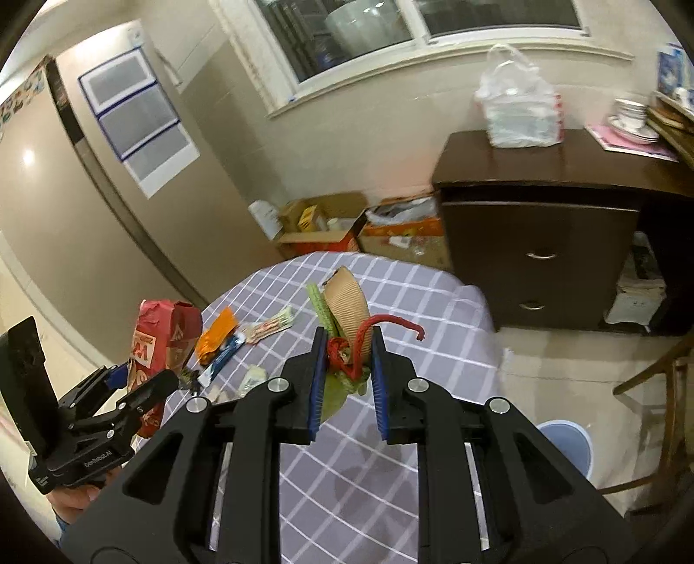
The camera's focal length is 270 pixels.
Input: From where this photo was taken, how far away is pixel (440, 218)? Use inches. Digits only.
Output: 27.0
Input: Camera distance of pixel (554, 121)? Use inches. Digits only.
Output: 19.2
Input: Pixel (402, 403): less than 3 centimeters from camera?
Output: No.
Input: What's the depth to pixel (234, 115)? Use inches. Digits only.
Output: 48.9
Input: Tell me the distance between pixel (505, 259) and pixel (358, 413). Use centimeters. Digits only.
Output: 63.9
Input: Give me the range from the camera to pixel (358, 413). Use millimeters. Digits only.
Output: 235
